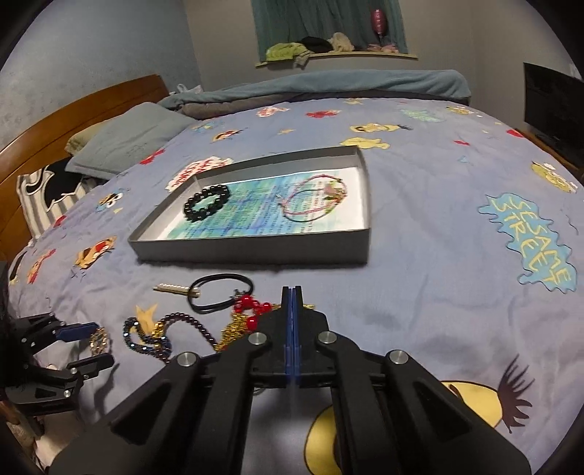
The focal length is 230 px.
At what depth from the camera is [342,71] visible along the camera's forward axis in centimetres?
90.8

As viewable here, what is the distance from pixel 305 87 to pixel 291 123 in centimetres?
52.4

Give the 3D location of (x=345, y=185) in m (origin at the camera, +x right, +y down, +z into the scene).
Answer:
(0.072, -0.069, 0.276)

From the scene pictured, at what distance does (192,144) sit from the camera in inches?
27.90

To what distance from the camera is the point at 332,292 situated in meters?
0.16

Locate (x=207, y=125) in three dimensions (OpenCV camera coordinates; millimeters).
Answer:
(-375, -518, 885)

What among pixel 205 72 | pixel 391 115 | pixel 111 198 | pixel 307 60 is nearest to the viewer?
pixel 111 198

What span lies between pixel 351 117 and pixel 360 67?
1.71 meters

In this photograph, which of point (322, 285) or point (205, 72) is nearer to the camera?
point (322, 285)

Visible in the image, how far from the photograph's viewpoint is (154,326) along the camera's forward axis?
174 mm

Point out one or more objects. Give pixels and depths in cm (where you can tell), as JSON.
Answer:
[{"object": "folded blanket", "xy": [328, 88], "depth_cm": 93.5}, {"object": "pillow", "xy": [127, 142], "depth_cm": 74.0}, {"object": "dark TV", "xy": [550, 98]}, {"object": "blue cartoon-print spread", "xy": [456, 256], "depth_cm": 15.6}]

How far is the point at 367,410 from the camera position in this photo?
0.140ft

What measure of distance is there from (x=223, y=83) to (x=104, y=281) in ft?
8.10

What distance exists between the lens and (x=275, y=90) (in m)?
0.98

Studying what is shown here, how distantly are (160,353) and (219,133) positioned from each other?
0.77 m

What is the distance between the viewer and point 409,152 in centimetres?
32.7

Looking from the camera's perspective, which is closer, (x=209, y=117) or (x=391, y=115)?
(x=391, y=115)

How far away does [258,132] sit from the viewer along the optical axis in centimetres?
61.7
